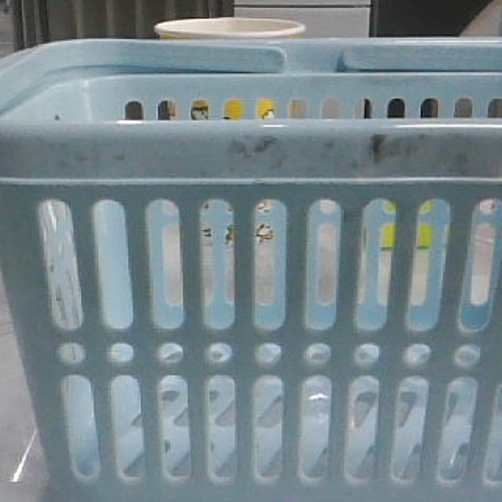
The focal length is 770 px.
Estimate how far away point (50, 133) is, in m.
0.239
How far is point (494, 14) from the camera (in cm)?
165.9
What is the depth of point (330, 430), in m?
0.313
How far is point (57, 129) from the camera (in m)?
0.239
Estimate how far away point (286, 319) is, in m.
0.289
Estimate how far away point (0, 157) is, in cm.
24.3
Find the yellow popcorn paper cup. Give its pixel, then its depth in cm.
(227, 28), 68.0 cm
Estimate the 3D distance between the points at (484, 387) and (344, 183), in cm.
10.2
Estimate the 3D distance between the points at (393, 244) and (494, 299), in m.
0.045
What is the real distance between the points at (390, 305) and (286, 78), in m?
0.207
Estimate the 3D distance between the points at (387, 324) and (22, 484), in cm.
19.6
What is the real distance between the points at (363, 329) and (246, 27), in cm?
46.0
